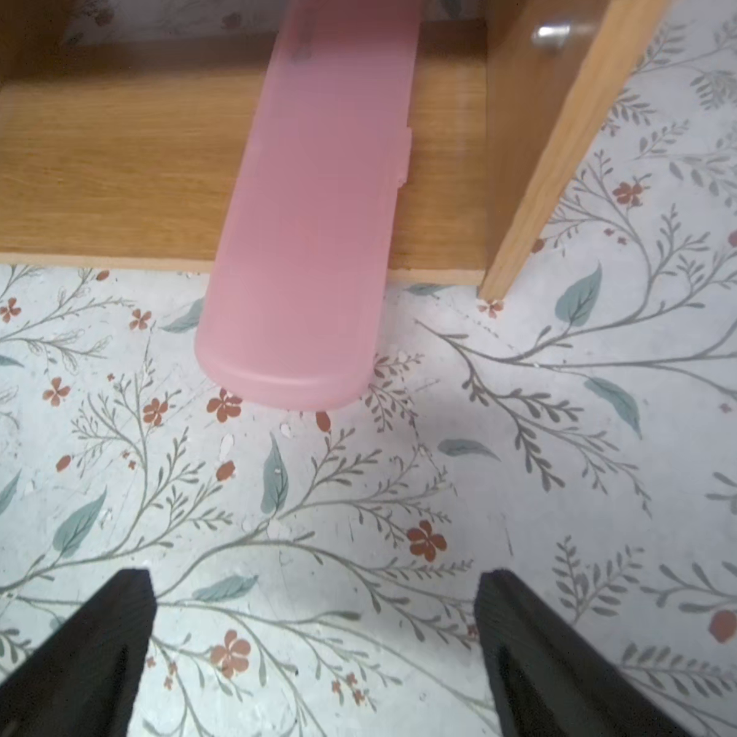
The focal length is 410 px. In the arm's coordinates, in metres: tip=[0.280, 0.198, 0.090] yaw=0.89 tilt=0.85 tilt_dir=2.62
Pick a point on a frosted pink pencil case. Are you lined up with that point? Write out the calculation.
Frosted pink pencil case: at (287, 333)
Where the gripper would land if lowered vertically: (348, 572)
Gap right in the image ≈ -0.019 m
Gap up in the image ≈ 0.084 m
Image right, in the arm's axes = (cos(yaw), sin(yaw)) = (cos(0.89), sin(0.89)) = (0.629, 0.777)
Image up, in the arm's axes = (-sin(yaw), cos(yaw)) = (-0.777, 0.629)
Move = gap right × image right + gap up × image up = -0.019 × (0.629, 0.777) + 0.084 × (-0.777, 0.629) = (-0.077, 0.038) m
Target = tip + move = (0.280, 0.198) + (-0.077, 0.038) = (0.203, 0.236) m
Length of the move = √((-0.077)² + 0.038²) = 0.086 m
Lined up (within 0.02 m)? 0.086 ≥ 0.02, so no
